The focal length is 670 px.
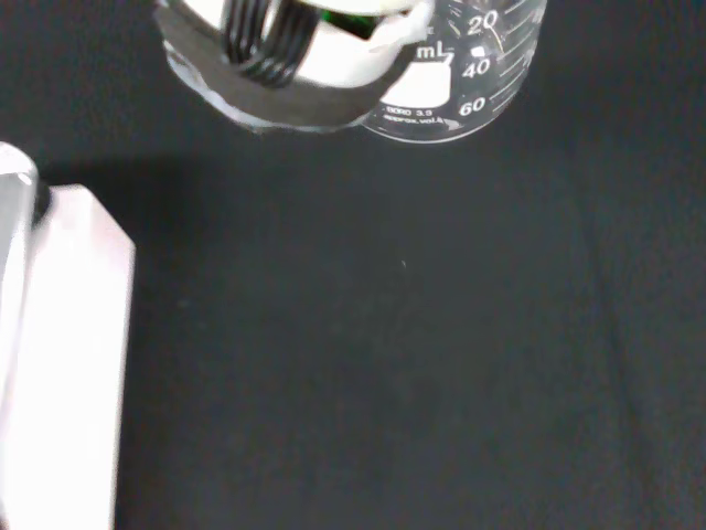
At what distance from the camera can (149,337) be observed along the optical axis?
0.32 meters

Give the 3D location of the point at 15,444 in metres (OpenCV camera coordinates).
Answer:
(-0.116, 0.061, 0.231)

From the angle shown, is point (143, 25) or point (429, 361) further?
point (143, 25)

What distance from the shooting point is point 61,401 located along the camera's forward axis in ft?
0.83

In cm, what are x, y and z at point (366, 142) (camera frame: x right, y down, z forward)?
(0.6, -6.6, 35.8)

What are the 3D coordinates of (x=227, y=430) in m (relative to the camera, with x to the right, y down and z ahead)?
(-0.057, 0.073, 0.301)

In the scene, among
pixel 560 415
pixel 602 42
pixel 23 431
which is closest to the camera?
pixel 23 431

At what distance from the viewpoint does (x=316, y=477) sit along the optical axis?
29.2cm

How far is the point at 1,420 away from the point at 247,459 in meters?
0.10

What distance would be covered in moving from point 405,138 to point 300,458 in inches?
6.58

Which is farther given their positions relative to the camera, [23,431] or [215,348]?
[215,348]

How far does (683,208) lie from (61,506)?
1.008 ft

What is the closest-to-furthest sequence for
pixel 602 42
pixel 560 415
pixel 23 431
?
pixel 23 431 < pixel 560 415 < pixel 602 42

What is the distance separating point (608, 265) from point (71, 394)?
245 millimetres

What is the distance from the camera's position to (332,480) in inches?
11.46

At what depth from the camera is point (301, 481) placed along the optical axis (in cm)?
29.1

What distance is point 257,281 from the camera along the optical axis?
32.9cm

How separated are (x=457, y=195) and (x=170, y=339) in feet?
0.52

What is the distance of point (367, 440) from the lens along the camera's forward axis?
297mm

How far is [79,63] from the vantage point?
0.39m

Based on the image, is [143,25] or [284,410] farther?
[143,25]

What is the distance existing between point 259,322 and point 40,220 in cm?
10.5

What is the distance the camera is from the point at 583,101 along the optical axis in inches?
14.37
